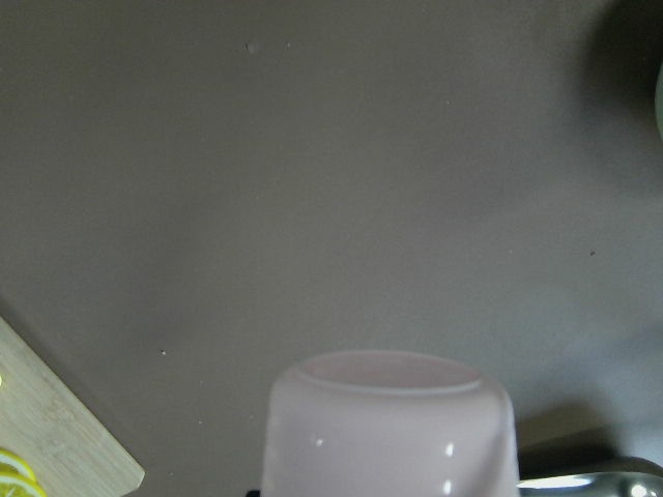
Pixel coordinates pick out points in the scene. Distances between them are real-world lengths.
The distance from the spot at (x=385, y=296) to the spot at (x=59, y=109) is 234 millimetres.
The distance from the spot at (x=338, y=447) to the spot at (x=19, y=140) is 279 millimetres.
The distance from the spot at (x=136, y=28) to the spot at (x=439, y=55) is 172 millimetres.
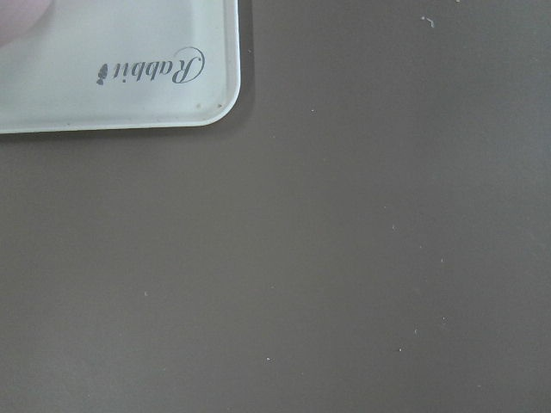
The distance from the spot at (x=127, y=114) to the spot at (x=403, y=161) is 225 millimetres.
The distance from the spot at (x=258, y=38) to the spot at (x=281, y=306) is 220 millimetres.
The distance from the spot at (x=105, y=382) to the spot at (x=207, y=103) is 252 millimetres.
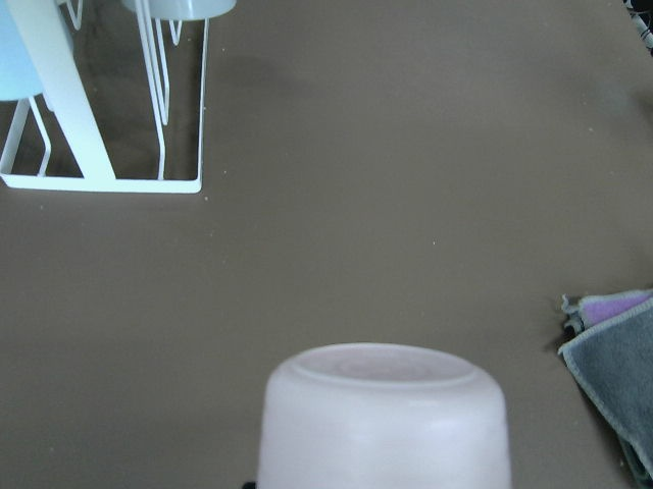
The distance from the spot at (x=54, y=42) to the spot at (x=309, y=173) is 191 millimetres.
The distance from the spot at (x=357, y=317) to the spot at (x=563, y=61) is 367 millimetres.
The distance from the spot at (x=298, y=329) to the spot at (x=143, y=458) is 117 millimetres.
